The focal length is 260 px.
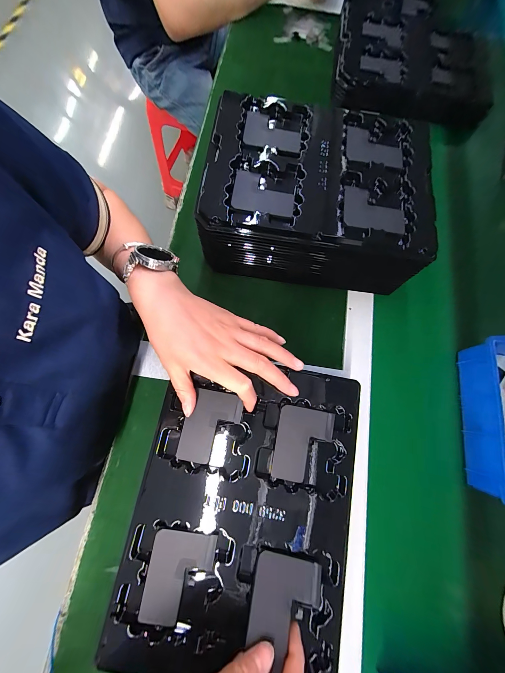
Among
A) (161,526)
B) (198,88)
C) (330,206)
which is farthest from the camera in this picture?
(198,88)

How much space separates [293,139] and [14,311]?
369 mm

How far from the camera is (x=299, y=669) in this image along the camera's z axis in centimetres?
20.1

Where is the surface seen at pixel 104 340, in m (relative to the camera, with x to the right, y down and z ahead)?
(-0.139, 0.004, 0.242)

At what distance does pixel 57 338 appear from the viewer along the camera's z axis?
0.646ft

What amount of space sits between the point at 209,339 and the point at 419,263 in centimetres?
27.3

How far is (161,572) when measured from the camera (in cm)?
24.6

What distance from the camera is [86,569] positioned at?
0.302 meters

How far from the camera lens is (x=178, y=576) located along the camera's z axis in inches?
9.67

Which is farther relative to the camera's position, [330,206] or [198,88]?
[198,88]

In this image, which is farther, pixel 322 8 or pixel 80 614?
pixel 322 8

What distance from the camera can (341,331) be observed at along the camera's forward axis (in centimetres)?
39.2

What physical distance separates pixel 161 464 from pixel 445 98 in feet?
2.617

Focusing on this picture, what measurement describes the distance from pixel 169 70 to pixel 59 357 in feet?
2.926

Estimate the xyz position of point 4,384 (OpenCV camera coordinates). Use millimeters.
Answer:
(-165, 32, 172)

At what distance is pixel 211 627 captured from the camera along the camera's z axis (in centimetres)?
24.2

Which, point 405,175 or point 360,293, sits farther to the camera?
point 360,293

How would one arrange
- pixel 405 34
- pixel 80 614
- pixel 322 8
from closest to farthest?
pixel 80 614 → pixel 405 34 → pixel 322 8

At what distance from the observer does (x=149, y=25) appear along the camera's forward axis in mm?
601

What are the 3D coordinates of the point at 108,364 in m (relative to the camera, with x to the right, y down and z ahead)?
(-0.144, 0.028, 0.259)

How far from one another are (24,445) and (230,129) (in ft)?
1.310

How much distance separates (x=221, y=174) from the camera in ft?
1.050

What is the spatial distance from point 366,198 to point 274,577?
42.6 cm
